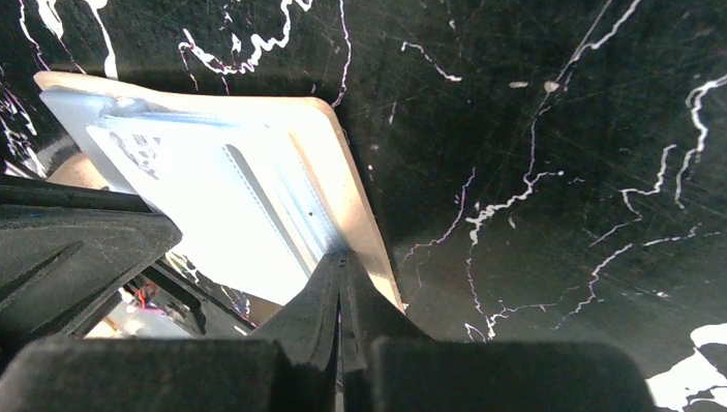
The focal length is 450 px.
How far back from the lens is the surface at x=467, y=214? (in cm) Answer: 11.0 cm
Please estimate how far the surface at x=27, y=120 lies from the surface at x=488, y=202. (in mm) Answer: 265 mm
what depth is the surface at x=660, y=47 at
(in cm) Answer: 6.5 cm
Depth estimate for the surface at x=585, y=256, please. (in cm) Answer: 9.9 cm
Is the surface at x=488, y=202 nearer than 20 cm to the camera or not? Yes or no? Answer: Yes
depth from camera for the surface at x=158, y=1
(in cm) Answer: 11.4 cm
